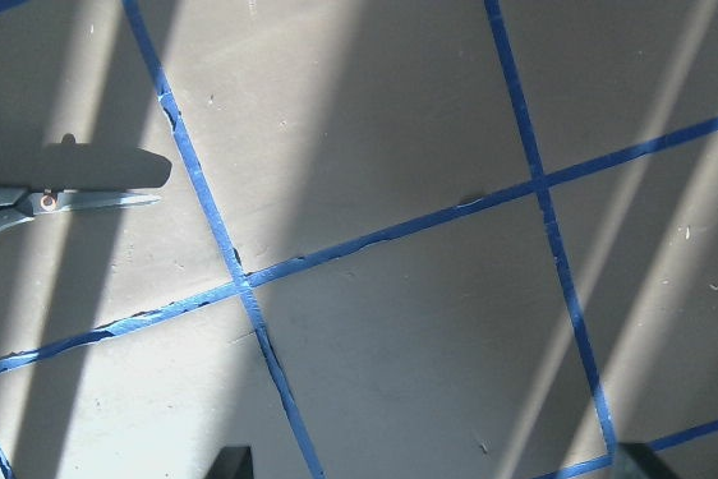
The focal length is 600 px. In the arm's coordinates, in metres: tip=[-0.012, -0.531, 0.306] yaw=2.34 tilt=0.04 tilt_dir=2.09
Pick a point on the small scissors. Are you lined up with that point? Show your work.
Small scissors: pixel (0, 207)
Spot straight below the gripper: (398, 270)
Error right in the image ~ -0.285 m
Error up in the image ~ 0.055 m
Image right, in the arm's axes = (cos(yaw), sin(yaw)) = (cos(2.34), sin(2.34)) = (-0.696, 0.718)
Image up, in the arm's axes = (-sin(yaw), cos(yaw)) = (-0.718, -0.696)
Move = error right * image right + error up * image up = -0.285 * (-0.696, 0.718) + 0.055 * (-0.718, -0.696) = (0.159, -0.243) m
Target = tip + move = (-0.012, -0.531) + (0.159, -0.243) = (0.147, -0.774) m
Length of the move = sqrt(0.159**2 + (-0.243)**2) = 0.290 m
Lined up (within 0.02 m)? 0.290 >= 0.02, so no
